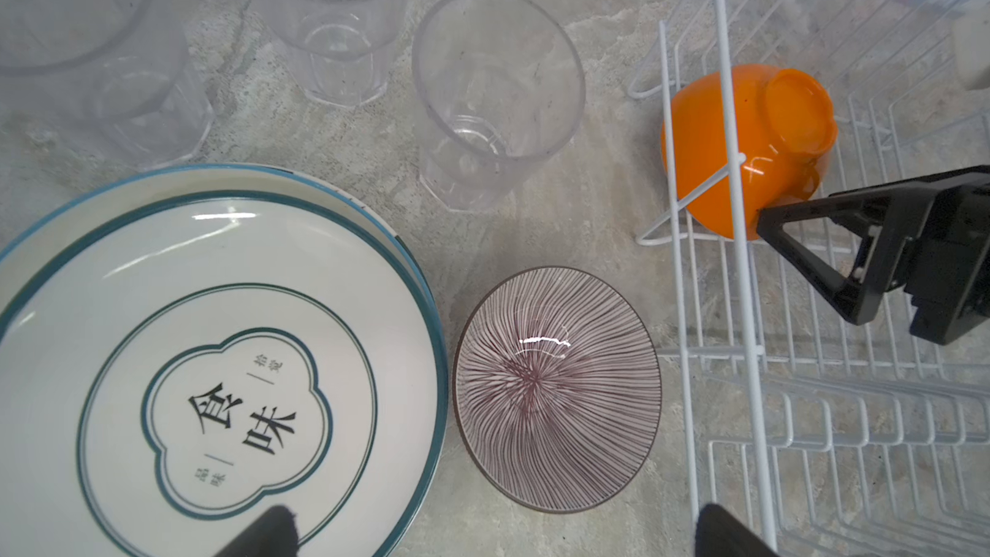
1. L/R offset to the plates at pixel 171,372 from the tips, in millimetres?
left 142 mm
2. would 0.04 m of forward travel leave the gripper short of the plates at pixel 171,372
yes
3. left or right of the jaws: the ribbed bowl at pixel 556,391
right
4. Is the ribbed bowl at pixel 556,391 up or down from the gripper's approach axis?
down
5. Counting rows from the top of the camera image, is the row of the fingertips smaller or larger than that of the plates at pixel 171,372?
larger
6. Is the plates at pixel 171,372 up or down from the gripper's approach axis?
down
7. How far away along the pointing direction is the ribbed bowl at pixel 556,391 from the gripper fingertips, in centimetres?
13.8 cm
